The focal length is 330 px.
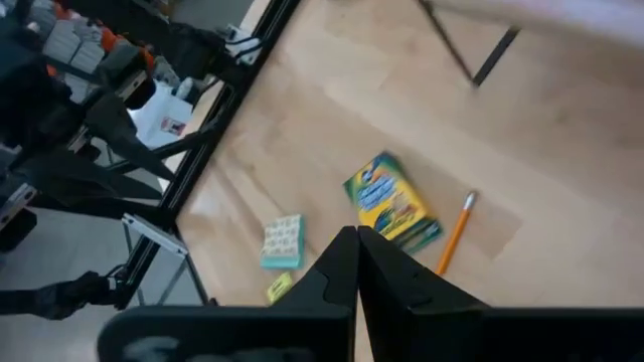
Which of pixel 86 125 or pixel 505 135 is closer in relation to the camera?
pixel 86 125

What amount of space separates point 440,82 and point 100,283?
0.821 metres

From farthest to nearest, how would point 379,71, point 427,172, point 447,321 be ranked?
point 379,71
point 427,172
point 447,321

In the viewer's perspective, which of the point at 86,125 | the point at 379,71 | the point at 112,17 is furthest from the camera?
the point at 112,17

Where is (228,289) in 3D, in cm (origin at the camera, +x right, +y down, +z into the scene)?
(-16.3, 18.3, 56.1)

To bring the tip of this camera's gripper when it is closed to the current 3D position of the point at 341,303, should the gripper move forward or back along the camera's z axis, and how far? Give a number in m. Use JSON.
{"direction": "back", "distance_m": 0.050}

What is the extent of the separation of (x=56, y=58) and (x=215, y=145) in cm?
209.3

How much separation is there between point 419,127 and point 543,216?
0.551ft

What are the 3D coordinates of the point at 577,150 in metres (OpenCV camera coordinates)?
(0.230, -0.030, 0.291)

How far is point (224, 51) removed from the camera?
0.638 m

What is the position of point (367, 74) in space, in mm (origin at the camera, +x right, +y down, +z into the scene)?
(65, -159, 476)

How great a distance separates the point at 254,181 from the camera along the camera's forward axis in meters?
0.590

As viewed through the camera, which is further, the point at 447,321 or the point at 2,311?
the point at 2,311

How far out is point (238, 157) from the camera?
642 millimetres

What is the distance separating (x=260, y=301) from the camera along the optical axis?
50.4 centimetres

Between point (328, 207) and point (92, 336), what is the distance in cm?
332.5

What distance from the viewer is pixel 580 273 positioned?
269 millimetres

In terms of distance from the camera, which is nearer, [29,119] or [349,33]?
[29,119]

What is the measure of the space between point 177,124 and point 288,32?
5.878ft

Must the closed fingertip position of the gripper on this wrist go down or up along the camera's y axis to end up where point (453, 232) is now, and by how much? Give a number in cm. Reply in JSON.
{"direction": "down", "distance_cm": 3.4}

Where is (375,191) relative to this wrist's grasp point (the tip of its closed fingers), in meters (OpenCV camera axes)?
(0.052, -0.009, 0.276)

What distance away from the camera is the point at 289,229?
1.597ft

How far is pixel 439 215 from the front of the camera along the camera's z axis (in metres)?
0.357

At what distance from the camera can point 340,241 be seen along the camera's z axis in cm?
9.1

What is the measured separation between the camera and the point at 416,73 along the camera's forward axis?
1.385ft

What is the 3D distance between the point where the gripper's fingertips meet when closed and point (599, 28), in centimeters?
18.3

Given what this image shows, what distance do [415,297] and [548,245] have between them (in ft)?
0.964
